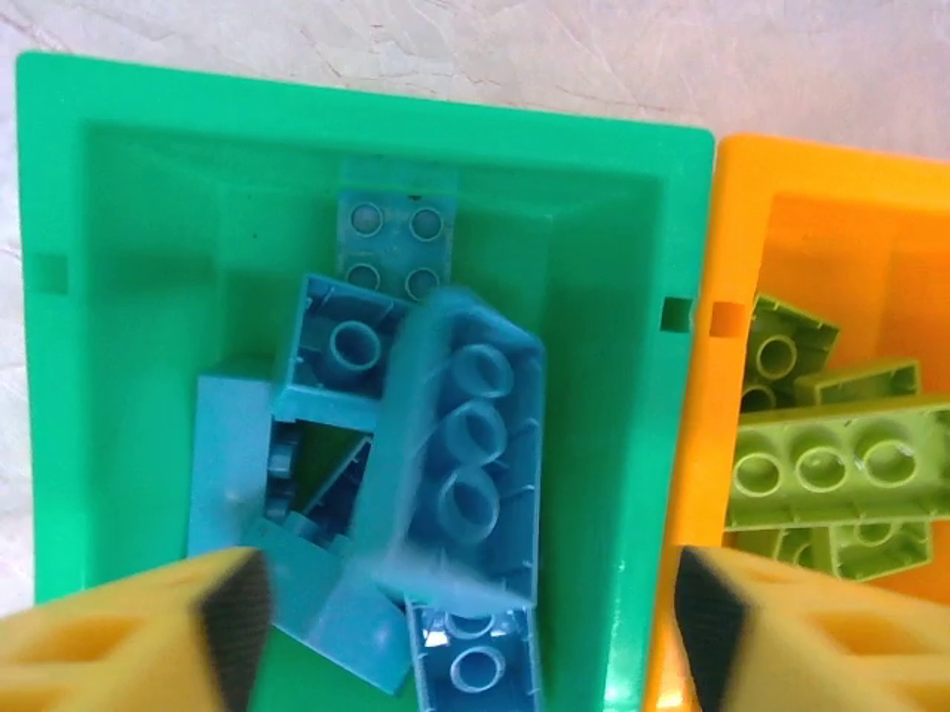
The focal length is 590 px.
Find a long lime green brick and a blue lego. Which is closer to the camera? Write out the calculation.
Long lime green brick: pixel (849, 463), depth: about 15.3 cm
Blue lego: pixel (443, 530), depth: about 12.1 cm
Comparison: 12.1 < 15.3
Answer: blue lego
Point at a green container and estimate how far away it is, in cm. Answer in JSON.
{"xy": [180, 192], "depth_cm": 13.5}
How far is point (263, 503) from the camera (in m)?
0.151
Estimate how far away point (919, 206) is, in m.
0.115
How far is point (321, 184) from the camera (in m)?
0.155
